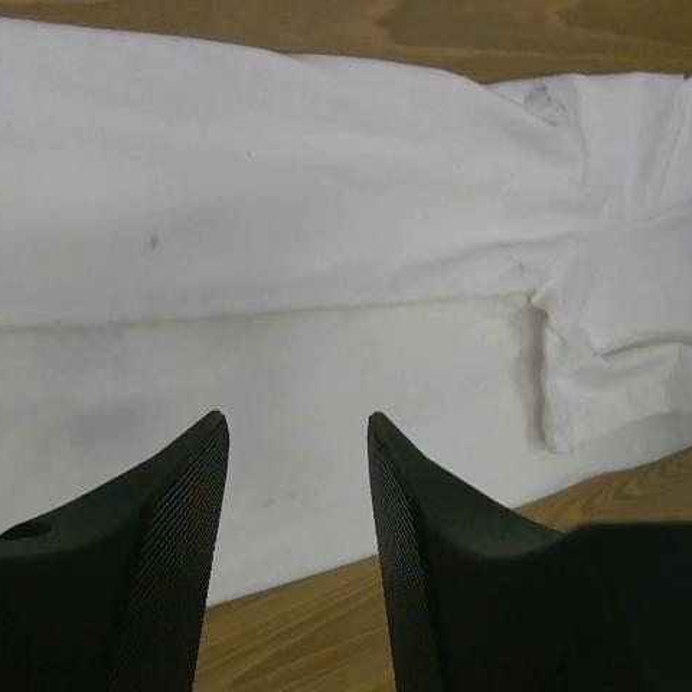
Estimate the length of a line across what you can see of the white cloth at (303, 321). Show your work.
True span ≈ 23.5 cm
Endpoints: (284, 579), (323, 58)
Span in the image = √((323 − 284)² + (579 − 58)²) = 522 px
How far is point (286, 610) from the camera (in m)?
0.27
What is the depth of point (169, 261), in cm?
22.7
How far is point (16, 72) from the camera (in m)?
0.20
